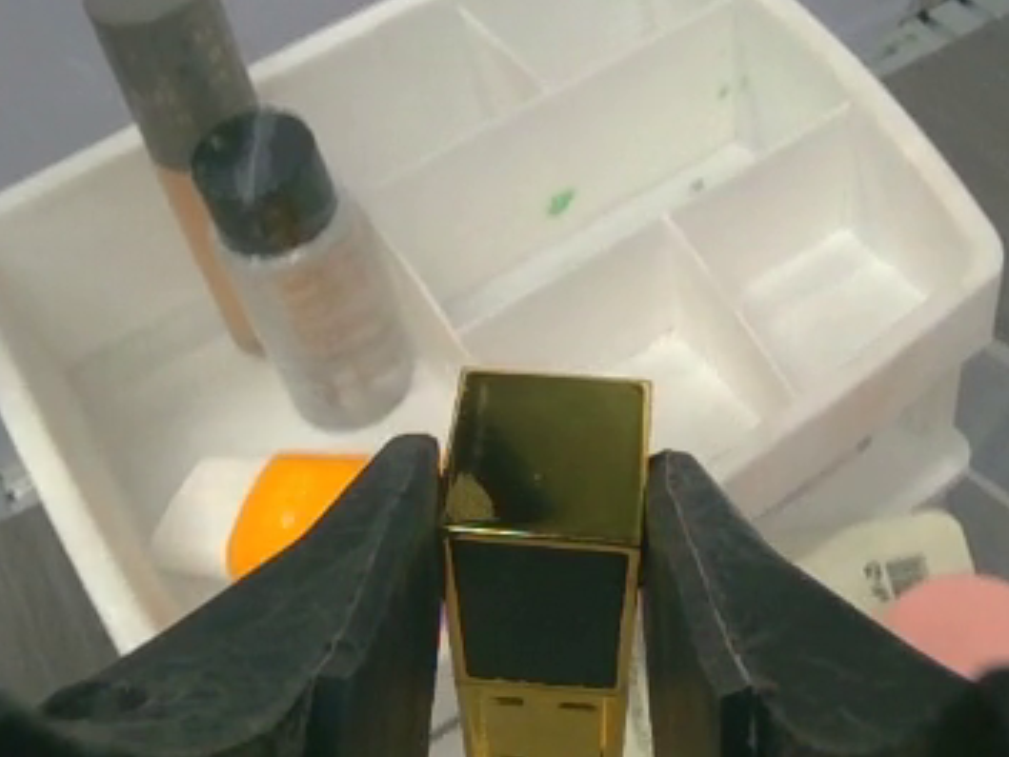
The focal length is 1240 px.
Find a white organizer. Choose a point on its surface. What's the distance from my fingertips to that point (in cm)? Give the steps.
Where the fingertips would meet: at (540, 477), depth ≈ 14.9 cm
White organizer: at (575, 269), depth ≈ 31.2 cm
Ahead = object depth − fingertip depth = 31.2 − 14.9 = 16.3 cm
Right of the fingertips ≈ 0.6 cm
Down from the fingertips ≈ -3.2 cm
Distance = √(ahead² + right² + down²) = √(16.3² + 0.6² + (-3.2)²) = 16.6 cm
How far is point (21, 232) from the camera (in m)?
0.333
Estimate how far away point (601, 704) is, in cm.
16.1
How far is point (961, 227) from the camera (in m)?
0.318
